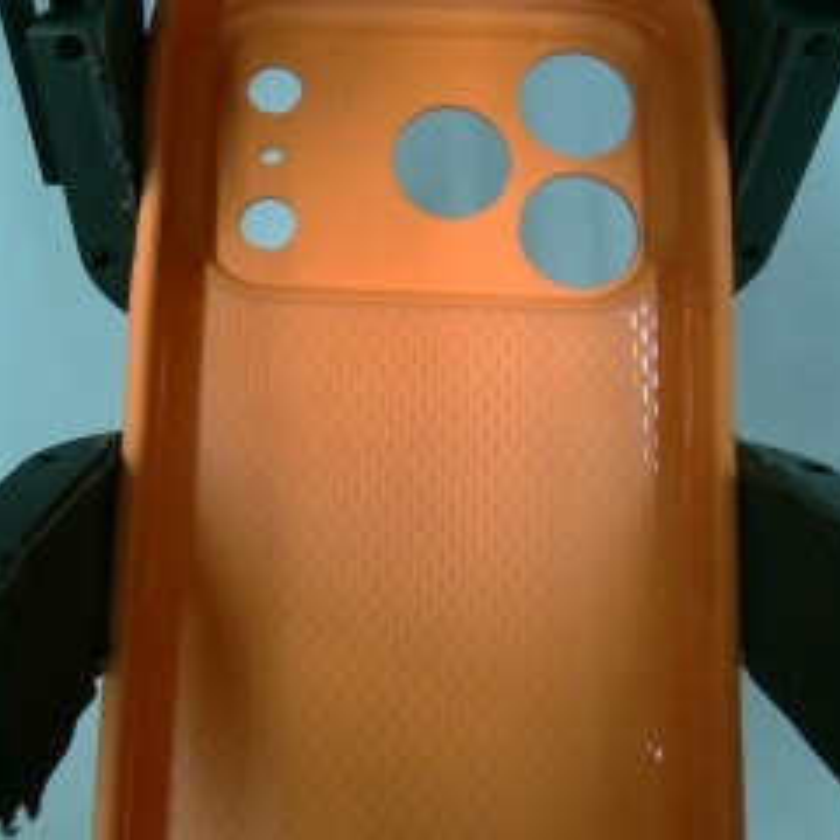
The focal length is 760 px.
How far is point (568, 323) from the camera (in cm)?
9.5
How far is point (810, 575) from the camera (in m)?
0.069
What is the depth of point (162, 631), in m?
0.091
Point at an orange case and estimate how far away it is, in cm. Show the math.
Pixel: (428, 659)
Edge pixels: (127, 419), (726, 419)
Size in the image = 726 - 127 = 599 px
Real size ≈ 6.8 cm
Depth = focal length * real size / size in the image = 760 * 6.8 / 599 = 8.6 cm
